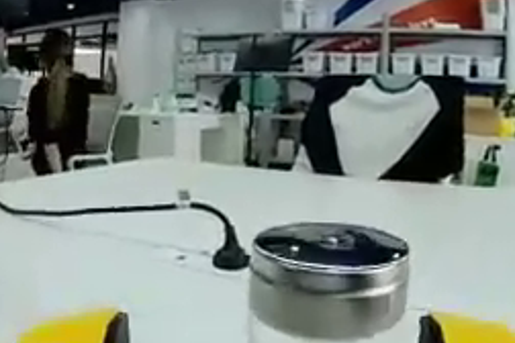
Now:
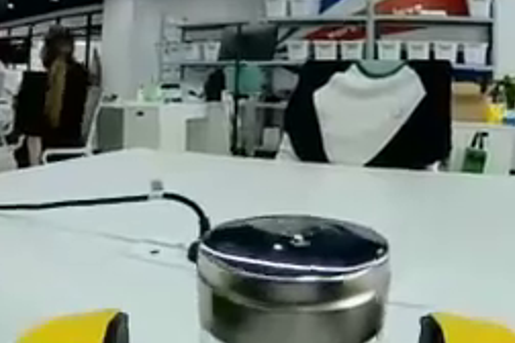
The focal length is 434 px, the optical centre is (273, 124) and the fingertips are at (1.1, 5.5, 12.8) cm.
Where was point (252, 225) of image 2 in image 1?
[293, 231]
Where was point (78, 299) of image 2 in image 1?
[98, 299]
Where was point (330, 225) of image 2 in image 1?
[357, 230]
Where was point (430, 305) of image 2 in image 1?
[430, 307]
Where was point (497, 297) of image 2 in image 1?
[503, 302]
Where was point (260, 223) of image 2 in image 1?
[297, 230]
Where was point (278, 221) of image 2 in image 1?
[310, 228]
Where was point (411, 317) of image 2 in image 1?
[415, 317]
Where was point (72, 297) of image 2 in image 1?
[96, 297]
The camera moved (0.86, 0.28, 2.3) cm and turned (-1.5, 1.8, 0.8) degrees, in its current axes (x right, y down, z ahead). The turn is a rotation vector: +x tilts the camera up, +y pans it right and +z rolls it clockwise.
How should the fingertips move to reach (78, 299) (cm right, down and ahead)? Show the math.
Same point in image 1: (98, 299)
Lens distortion: too large to triangulate
Depth: about 29.6 cm
Right of the camera: about -15.3 cm
Down from the camera: about 13.8 cm
From the fingertips = (right, down, depth) - fingertips = (-15.3, 13.8, 29.6) - (1.1, 5.5, 12.8) = (-16.4, 8.3, 16.8) cm
Between the fingers? no
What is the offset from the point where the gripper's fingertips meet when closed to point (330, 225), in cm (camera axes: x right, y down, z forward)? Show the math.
Same point in image 1: (357, 230)
Lens distortion: too large to triangulate
Depth: about 13.5 cm
Right of the camera = (x - centre x) * depth / focal length = (330 - 273) * 13.5 / 434 = 1.8 cm
Down from the camera = (y - centre y) * depth / focal length = (225 - 124) * 13.5 / 434 = 3.1 cm
From the fingertips = (right, down, depth) - fingertips = (1.8, 3.1, 13.5) - (1.1, 5.5, 12.8) = (0.7, -2.4, 0.7) cm
Between the fingers? no
